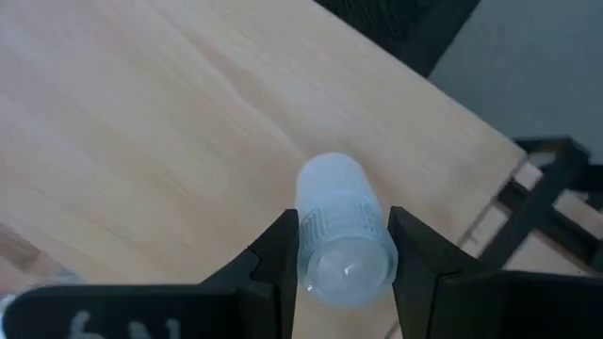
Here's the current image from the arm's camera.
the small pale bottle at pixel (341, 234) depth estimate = 8.0 cm
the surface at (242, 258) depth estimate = 7.1 cm
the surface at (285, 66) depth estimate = 15.3 cm
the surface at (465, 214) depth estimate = 15.3 cm
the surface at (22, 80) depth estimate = 16.1 cm
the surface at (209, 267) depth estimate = 16.3 cm
